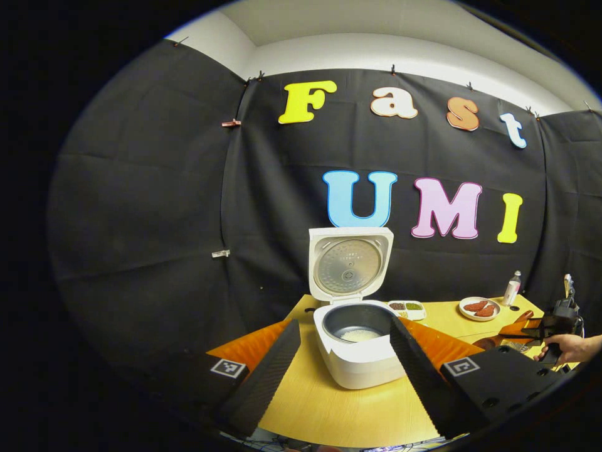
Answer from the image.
What is the distance between the camera and the spot at (453, 353) (centimeters)? Number only. Answer: 6.1
What's the z-distance of the spot at (348, 123) from the camera (centimeters)? Number only. Answer: 83.0
Kindly provide the distance between the spot at (318, 326) and the spot at (496, 216). Report lengths in centimeters. Number only. Answer: 102.4
Which of the two, the spot at (496, 216) or the spot at (318, 326), is further from the camera? Answer: spot at (496, 216)
Distance, the spot at (453, 353) to the spot at (322, 194) (centimeters)? Number only. Answer: 87.4
the depth at the spot at (322, 194) (centimeters)? Number only. Answer: 90.1
Checking: how far is the spot at (454, 103) from my camera right now (centimeters)? Number only. Answer: 62.5
